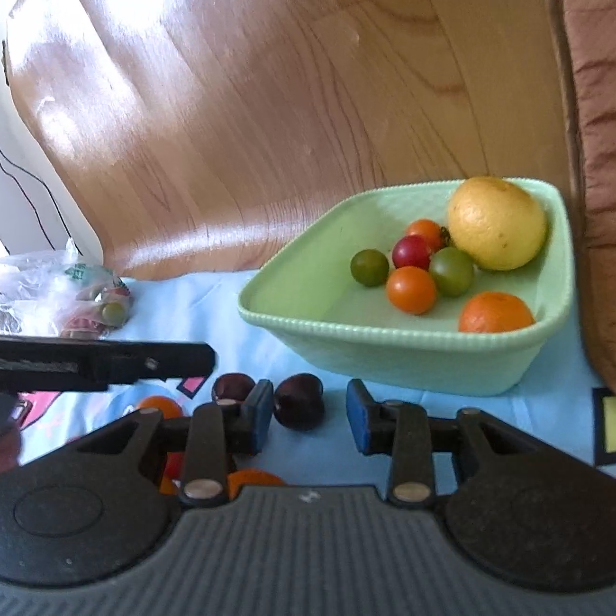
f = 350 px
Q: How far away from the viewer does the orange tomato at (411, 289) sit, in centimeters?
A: 19.6
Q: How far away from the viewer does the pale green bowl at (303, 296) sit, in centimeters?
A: 23.3
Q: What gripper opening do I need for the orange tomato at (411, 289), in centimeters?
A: 3.1
